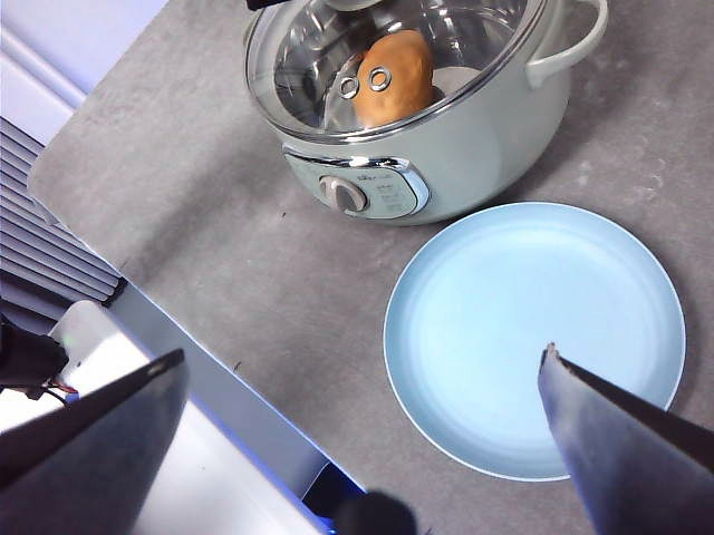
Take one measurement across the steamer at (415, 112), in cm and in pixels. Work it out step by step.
Real span ≈ 23.6 cm
Edges: (261, 112), (563, 112)
Span in the image = 563 − 261 = 302 px
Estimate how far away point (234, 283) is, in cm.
50.3
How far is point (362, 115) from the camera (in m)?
0.407
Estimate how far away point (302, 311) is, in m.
0.458
